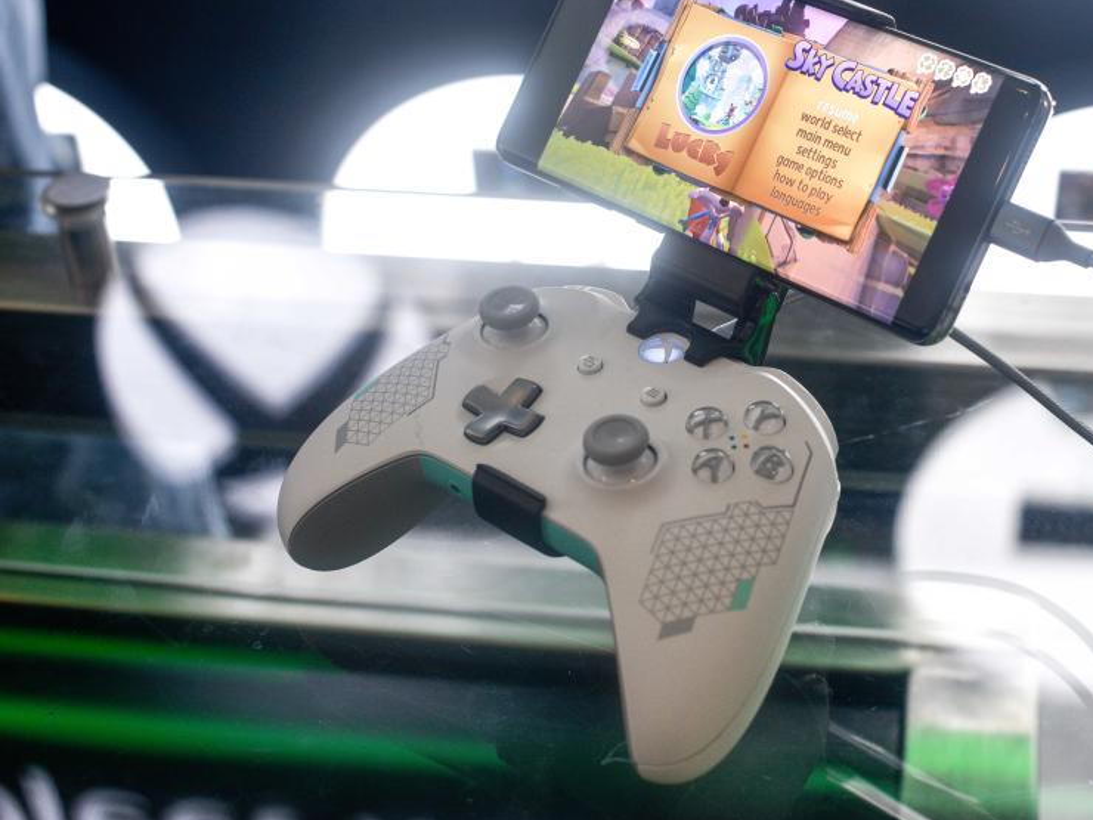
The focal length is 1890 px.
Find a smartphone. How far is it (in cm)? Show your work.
Pixel: (777, 127)
Opposite edges: (542, 43), (999, 207)
Size in the image = sqrt((999 - 542)^2 + (207 - 43)^2) = 486 px
Real size ≈ 15.1 cm
Distance = focal length * real size / size in the image = 1890 * 15.1 / 486 = 58.7 cm
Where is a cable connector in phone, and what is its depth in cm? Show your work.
Pixel: (1036, 237)
Opposite edges: (994, 220), (1092, 259)
Size in the image = sqrt((1092 - 994)^2 + (259 - 220)^2) = 105 px
Real size ≈ 3.2 cm
Distance = focal length * real size / size in the image = 1890 * 3.2 / 105 = 57.6 cm
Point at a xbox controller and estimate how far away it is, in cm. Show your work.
Pixel: (598, 495)
Opposite edges: (368, 384), (802, 593)
Size in the image = sqrt((802 - 368)^2 + (593 - 384)^2) = 482 px
Real size ≈ 14.5 cm
Distance = focal length * real size / size in the image = 1890 * 14.5 / 482 = 56.9 cm
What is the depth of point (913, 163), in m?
0.570
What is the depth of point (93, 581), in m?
0.622
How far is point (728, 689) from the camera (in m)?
0.529
